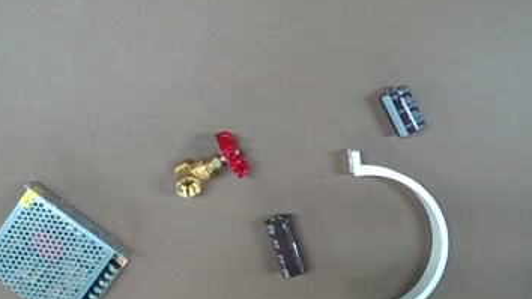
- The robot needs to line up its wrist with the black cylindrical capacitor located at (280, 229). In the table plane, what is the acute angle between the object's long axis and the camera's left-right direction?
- 74 deg
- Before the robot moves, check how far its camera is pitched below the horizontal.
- 84 deg
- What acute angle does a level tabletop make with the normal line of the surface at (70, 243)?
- 82 deg
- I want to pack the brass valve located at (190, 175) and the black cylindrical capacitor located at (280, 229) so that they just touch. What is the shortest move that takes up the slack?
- 5.5cm
